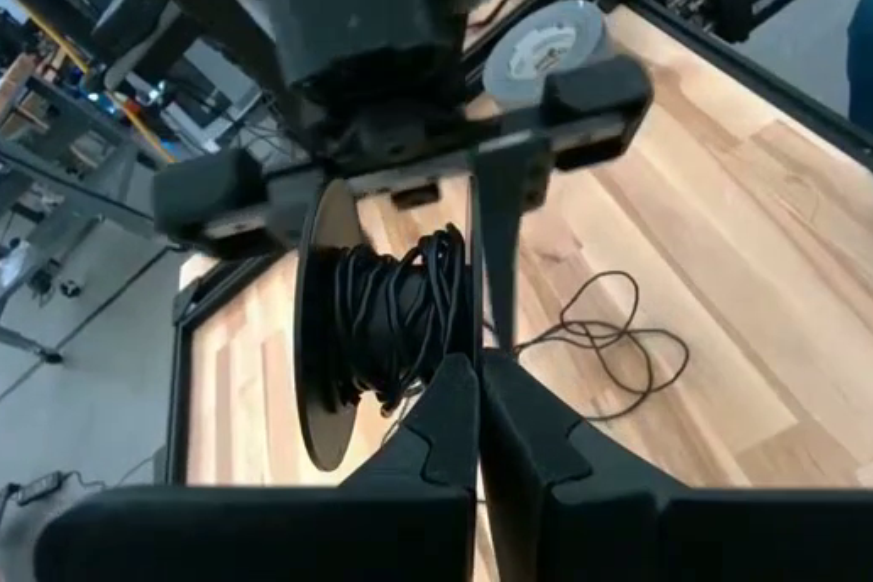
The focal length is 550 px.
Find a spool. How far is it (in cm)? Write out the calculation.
Pixel: (557, 39)
Edges: (486, 89), (602, 13)
Span in the image = √((602 − 486)² + (89 − 13)²) = 139 px
True span ≈ 13.5 cm
Distance from the camera = focal length × true span ÷ span in the image = 550 × 13.5 ÷ 139 = 53.4 cm
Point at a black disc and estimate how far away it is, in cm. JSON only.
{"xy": [320, 361], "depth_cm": 13.2}
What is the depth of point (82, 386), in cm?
281.0
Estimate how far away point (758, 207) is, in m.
0.408
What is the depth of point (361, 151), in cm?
20.2
